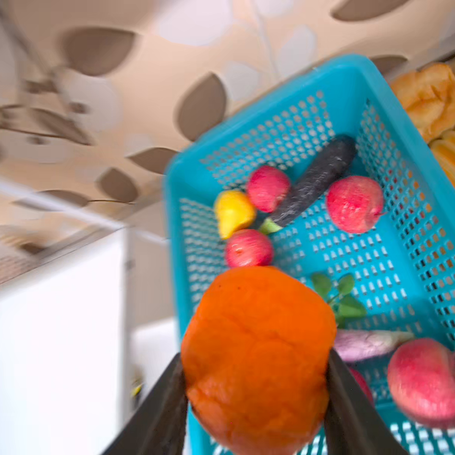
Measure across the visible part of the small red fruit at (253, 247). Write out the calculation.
Actual size ≈ 5.9 cm
Edge pixels: (225, 249), (272, 246)
Apparent size = √((272 - 225)² + (249 - 246)²) = 47 px
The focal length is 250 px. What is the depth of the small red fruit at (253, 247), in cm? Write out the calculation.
Distance = focal length · actual size / apparent size = 250 · 5.9 / 47 = 31.4 cm
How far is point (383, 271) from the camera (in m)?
0.289
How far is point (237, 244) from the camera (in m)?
0.310
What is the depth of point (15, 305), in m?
0.286
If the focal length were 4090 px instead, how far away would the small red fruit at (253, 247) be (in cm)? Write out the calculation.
Distance = focal length · actual size / apparent size = 4090 · 5.9 / 47 = 513.4 cm
